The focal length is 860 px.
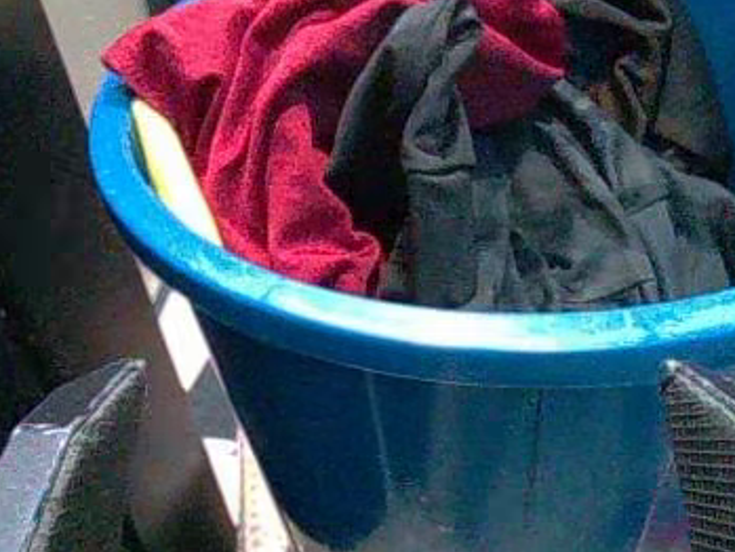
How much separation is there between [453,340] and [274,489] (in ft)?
0.622

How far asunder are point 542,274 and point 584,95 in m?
0.091

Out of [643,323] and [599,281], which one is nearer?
[643,323]

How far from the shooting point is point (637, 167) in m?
0.380

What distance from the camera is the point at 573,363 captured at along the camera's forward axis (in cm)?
19.0

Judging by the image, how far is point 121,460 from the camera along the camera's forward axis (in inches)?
3.88

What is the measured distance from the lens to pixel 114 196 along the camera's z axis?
0.258m

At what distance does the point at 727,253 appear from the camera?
36.7 centimetres

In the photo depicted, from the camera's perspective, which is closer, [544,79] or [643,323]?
[643,323]

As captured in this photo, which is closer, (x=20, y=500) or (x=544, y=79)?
(x=20, y=500)

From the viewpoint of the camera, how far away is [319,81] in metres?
0.311

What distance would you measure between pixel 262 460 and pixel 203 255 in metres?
0.136

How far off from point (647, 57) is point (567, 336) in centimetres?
26.2

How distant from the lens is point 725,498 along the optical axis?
97 millimetres

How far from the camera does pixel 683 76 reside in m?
0.414

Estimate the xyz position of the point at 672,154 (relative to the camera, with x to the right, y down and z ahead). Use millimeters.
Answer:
(143, -57, 420)

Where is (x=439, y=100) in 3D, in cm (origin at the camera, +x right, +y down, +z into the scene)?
(2.2, -5.6, 27.9)
